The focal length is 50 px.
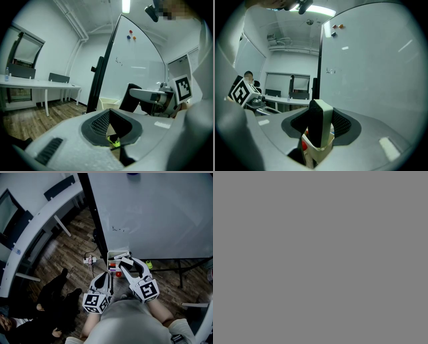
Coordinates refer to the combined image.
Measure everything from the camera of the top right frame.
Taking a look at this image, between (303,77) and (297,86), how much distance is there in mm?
454

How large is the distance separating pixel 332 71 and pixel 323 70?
0.163 feet

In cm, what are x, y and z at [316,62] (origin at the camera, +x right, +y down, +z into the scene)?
(-24.9, -102.9, 227.1)

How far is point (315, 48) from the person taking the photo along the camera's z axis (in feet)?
6.248

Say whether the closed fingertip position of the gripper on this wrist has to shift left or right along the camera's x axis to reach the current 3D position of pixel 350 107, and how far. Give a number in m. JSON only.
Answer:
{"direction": "right", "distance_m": 0.091}

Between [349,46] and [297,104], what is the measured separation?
150.1cm

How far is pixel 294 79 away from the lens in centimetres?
213.1

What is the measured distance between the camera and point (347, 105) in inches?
5.22

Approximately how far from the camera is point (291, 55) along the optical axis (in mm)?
1961

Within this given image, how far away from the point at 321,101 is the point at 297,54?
8.788 ft

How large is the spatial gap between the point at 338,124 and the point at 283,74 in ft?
8.222

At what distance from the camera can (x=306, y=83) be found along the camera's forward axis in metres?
2.282

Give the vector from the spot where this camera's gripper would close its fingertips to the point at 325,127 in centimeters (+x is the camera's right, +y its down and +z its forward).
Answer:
(1.4, 2.5, -3.3)

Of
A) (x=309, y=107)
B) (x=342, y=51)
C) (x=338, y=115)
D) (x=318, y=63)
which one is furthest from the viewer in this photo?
(x=318, y=63)

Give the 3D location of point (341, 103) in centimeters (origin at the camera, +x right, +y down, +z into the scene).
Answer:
(6.4, 6.0, 14.5)

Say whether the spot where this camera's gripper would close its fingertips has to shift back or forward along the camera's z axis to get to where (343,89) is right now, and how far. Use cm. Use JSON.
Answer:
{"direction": "forward", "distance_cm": 4.3}

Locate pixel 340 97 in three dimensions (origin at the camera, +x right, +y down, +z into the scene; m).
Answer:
(0.060, 0.042, 0.153)

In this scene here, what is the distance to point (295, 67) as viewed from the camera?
200.4cm

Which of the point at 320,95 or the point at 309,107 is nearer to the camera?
the point at 309,107

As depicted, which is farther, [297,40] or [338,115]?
[297,40]

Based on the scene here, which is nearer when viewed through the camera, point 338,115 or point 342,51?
point 338,115

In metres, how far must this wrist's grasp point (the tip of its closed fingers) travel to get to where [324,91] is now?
0.101

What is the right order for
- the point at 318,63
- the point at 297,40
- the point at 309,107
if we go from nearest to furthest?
1. the point at 309,107
2. the point at 318,63
3. the point at 297,40

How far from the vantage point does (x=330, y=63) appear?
0.202 meters

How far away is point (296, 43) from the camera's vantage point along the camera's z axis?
180.0 cm

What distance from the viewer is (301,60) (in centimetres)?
208.7

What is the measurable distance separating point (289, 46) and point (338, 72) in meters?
2.639
